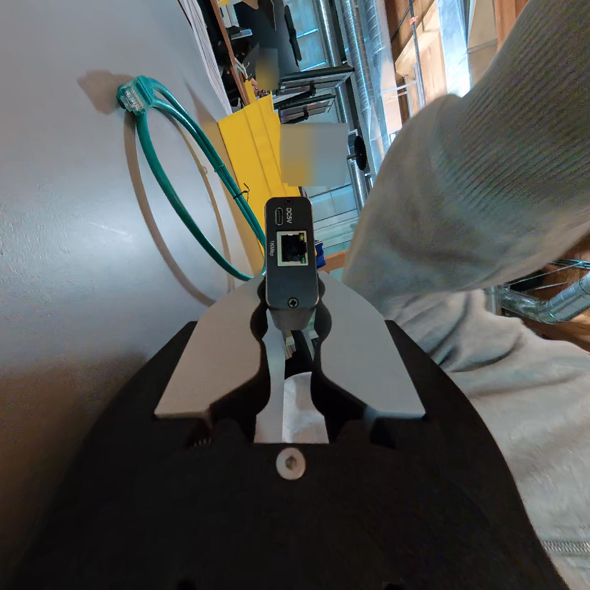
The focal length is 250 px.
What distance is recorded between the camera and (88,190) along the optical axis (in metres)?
0.098

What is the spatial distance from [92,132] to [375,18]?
5.735 meters

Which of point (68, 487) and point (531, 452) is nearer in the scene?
point (68, 487)

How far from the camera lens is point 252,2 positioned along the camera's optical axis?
2.011 m

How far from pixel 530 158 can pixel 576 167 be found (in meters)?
0.012

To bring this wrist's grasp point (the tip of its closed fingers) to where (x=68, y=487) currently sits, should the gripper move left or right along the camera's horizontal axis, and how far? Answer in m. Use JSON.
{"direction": "left", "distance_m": 0.044}

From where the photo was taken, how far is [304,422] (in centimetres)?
30.0

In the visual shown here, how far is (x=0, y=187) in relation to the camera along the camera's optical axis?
67mm

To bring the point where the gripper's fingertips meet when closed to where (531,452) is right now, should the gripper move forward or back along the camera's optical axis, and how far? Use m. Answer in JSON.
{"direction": "forward", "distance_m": 0.097}

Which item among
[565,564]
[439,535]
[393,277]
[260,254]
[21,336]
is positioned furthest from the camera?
[260,254]

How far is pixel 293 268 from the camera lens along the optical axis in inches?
4.06

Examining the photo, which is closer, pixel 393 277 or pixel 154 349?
pixel 154 349

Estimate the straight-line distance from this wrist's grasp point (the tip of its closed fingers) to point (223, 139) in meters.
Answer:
0.406

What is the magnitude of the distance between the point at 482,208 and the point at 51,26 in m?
0.195

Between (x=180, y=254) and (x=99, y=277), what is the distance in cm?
6.9

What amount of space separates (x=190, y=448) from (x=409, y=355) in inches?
2.61

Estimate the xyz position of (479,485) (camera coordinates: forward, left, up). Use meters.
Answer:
(0.050, -0.037, -0.039)

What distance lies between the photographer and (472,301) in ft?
1.007

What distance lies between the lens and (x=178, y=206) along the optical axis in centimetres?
14.0

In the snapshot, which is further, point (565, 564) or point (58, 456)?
point (565, 564)

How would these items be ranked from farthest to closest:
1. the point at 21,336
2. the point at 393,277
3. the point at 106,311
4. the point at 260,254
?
the point at 260,254 > the point at 393,277 > the point at 106,311 > the point at 21,336

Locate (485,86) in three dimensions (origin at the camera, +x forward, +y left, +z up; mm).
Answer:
(87, -67, 73)

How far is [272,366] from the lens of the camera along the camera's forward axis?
30.3 centimetres

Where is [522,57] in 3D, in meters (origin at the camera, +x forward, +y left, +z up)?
(0.075, -0.069, 0.072)

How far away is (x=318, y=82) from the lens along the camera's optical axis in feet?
3.607

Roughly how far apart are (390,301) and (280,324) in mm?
106

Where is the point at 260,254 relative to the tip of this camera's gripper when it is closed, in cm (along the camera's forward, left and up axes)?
(31.6, 6.3, 6.6)
